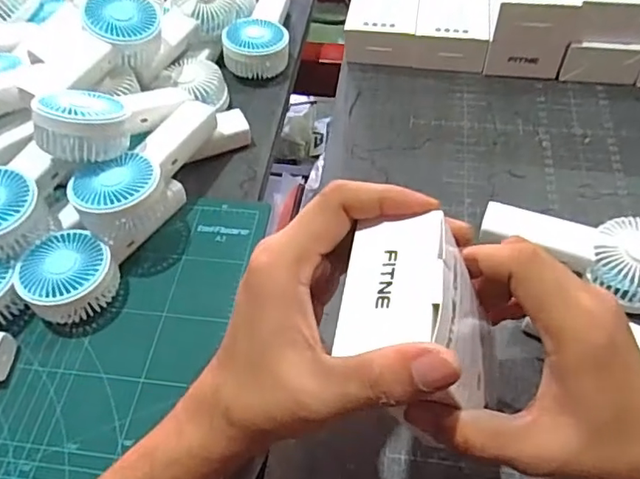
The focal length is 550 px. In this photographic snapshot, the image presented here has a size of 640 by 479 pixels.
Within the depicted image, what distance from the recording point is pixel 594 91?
518 millimetres

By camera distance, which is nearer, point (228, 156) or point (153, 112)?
point (153, 112)

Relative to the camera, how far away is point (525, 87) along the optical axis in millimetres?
528

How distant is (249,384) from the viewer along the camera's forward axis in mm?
238

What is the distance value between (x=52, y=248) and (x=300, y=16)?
38.2 centimetres

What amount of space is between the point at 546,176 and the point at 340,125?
18.9 centimetres

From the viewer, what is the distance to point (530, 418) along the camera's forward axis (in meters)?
0.249

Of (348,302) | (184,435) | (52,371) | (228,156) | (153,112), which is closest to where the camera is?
(348,302)

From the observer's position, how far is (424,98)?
1.711 ft

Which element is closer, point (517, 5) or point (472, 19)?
point (517, 5)

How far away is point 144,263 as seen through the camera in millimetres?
435

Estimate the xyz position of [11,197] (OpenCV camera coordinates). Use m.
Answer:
(-0.218, -0.030, 0.391)

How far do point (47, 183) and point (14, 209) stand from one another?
3.6 centimetres

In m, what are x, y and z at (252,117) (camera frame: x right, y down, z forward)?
(-0.064, -0.117, 0.520)

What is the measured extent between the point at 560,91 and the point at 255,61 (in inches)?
11.76

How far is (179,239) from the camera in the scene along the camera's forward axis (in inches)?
17.53

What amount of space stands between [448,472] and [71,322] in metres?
0.282

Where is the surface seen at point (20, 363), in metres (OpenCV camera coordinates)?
(-0.212, 0.087, 0.394)

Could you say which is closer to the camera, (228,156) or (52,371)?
(52,371)

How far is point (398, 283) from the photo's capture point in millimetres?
224

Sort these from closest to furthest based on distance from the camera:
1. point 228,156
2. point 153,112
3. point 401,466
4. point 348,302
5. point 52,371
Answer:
point 348,302 < point 401,466 < point 52,371 < point 153,112 < point 228,156

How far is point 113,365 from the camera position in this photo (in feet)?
1.272

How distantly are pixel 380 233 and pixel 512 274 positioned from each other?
69 millimetres
